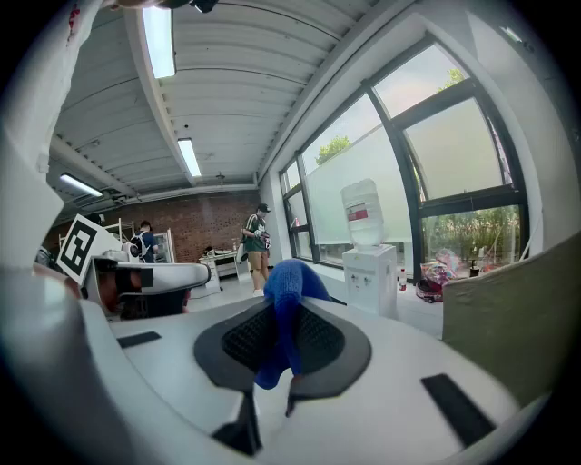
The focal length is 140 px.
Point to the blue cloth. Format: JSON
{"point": [283, 295]}
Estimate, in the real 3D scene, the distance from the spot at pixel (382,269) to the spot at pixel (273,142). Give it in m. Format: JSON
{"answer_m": 2.83}
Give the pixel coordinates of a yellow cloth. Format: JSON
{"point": null}
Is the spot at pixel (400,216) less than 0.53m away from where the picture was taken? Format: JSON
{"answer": false}
